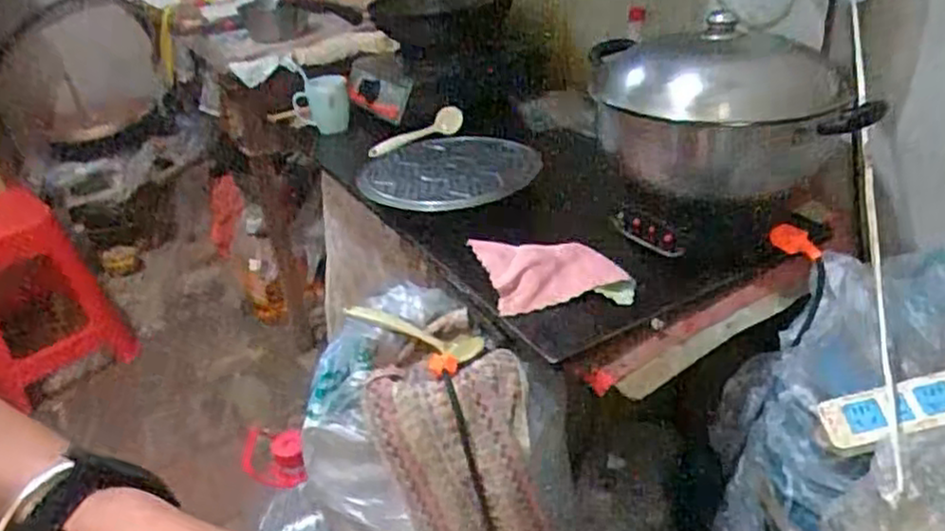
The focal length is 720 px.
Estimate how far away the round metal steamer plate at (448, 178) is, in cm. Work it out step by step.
Endpoints: (356, 186), (542, 160)
Real size: about 31.5 cm
Size in the image = sqrt((542 - 356)^2 + (186 - 160)^2) = 188 px
Depth = focal length * real size / size in the image = 720 * 31.5 / 188 = 120.6 cm
